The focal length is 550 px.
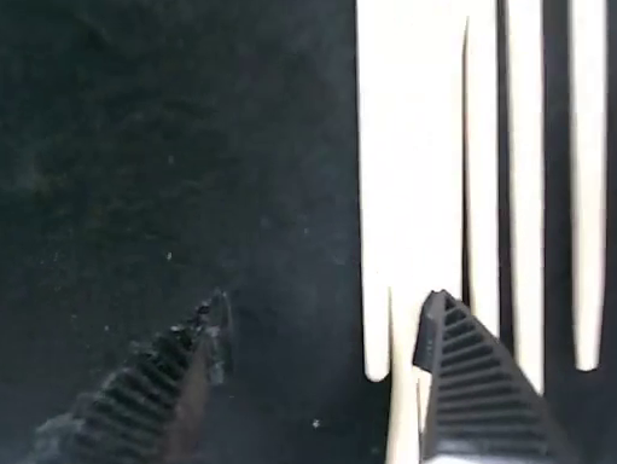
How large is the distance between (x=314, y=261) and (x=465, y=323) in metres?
0.038

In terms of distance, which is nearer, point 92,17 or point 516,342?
point 92,17

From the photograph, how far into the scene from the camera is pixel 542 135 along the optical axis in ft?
0.433

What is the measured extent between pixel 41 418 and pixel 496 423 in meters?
0.111

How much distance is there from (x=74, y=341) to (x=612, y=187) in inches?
5.36

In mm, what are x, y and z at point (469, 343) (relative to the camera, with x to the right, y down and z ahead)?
(31, 22, 110)

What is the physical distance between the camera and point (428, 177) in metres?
0.131

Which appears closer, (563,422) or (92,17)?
(92,17)

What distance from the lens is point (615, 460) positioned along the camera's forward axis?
164 millimetres

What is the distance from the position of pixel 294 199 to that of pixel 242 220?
0.043 feet

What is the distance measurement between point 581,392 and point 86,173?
0.461ft

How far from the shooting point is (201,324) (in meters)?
0.116

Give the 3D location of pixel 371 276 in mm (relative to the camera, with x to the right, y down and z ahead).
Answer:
(15, 11, 136)

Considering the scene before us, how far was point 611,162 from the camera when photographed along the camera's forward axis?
0.136m

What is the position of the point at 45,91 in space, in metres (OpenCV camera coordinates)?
(-0.056, -0.030, 0.115)

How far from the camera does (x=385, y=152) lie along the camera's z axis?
0.128 meters

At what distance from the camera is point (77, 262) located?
4.98 inches

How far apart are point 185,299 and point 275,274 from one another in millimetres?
23

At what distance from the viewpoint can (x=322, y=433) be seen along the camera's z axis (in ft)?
0.486

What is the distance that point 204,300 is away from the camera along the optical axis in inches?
5.24
